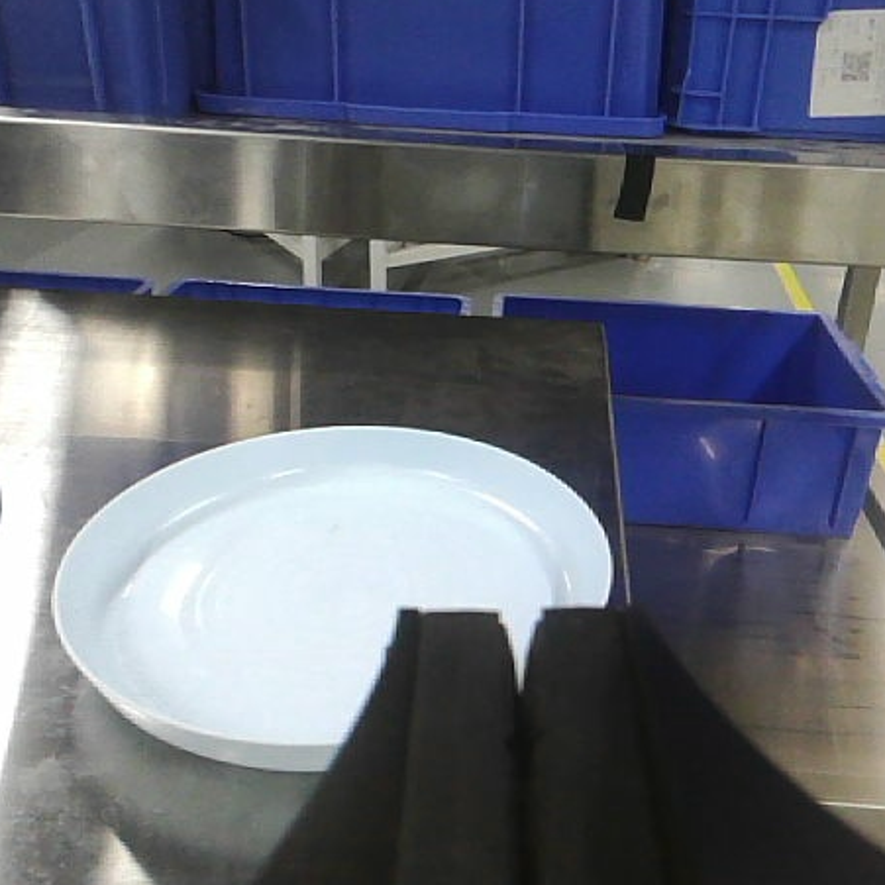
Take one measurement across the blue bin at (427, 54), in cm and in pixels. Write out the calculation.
True span: about 33.6 cm
Opposite edges: (218, 54), (660, 54)
Span in pixels = 660 - 218 = 442 px
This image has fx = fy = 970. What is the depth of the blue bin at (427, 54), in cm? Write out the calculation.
Distance from the camera = focal length * true span / span in pixels = 970 * 33.6 / 442 = 73.7 cm
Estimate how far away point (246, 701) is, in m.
0.306
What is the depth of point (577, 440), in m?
0.471
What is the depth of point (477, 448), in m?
0.421
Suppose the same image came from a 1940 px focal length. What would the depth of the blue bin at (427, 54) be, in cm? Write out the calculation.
Distance from the camera = focal length * true span / span in pixels = 1940 * 33.6 / 442 = 147.5 cm
